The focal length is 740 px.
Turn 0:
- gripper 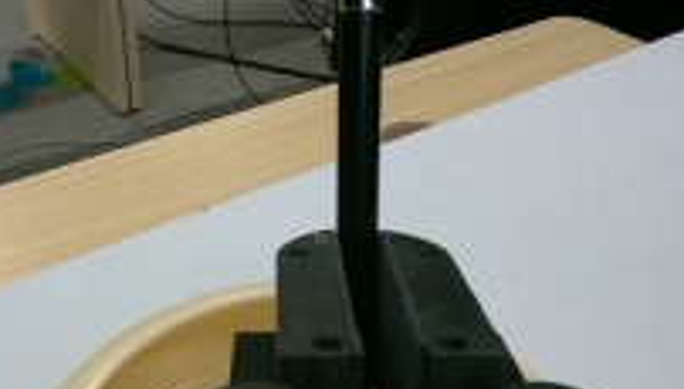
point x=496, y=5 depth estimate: 1336 millimetres
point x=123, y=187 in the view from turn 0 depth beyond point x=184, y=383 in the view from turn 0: 227 millimetres
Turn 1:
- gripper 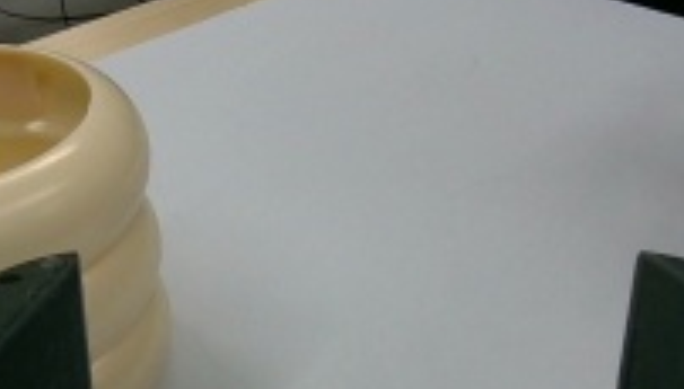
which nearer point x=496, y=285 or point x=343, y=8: Point x=496, y=285
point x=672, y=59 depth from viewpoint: 483 millimetres
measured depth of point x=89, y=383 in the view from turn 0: 122 millimetres
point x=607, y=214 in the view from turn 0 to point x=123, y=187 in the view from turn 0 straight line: 236 millimetres
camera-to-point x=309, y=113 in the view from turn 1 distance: 399 millimetres
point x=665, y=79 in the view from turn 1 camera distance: 458 millimetres
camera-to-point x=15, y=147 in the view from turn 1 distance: 243 millimetres
